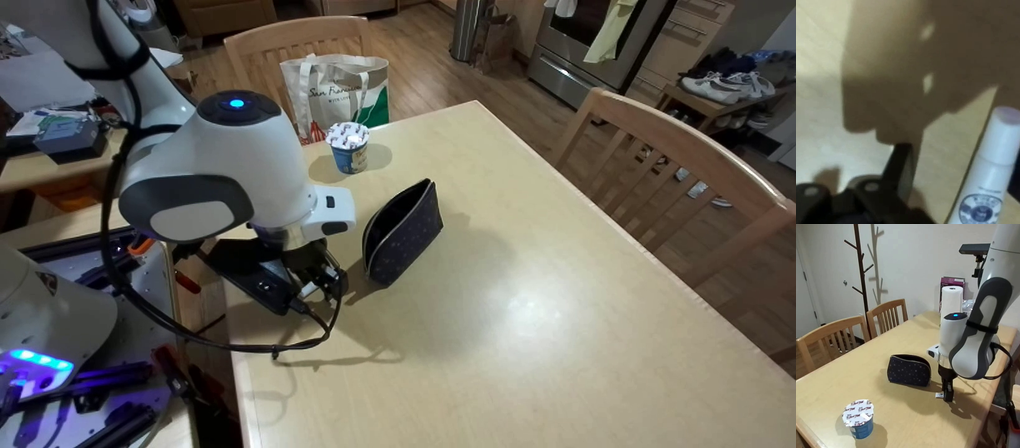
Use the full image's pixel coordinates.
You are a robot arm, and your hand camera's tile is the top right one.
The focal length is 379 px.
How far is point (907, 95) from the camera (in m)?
0.155
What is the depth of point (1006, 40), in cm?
14.6
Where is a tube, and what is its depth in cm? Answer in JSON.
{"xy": [989, 179], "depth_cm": 14.4}
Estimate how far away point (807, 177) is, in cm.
16.9
